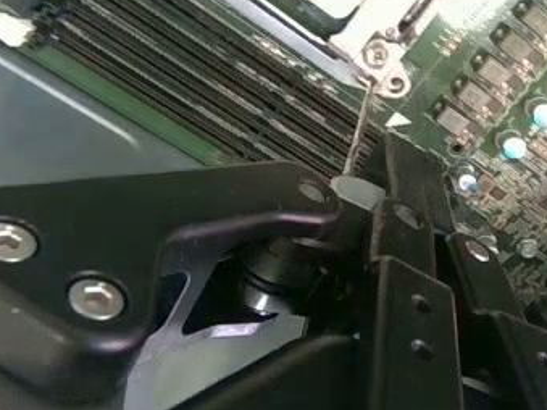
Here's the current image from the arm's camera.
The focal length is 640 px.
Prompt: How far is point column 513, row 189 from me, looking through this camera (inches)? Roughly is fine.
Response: 9 in, roughly.

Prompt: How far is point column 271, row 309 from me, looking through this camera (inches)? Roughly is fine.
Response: 4 in, roughly.

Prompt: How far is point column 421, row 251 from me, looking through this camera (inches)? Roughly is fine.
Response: 5 in, roughly.

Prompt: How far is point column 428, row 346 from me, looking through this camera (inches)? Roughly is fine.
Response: 3 in, roughly.

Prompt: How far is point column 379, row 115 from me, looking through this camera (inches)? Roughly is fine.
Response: 9 in, roughly.

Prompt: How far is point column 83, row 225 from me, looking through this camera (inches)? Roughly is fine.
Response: 3 in, roughly.

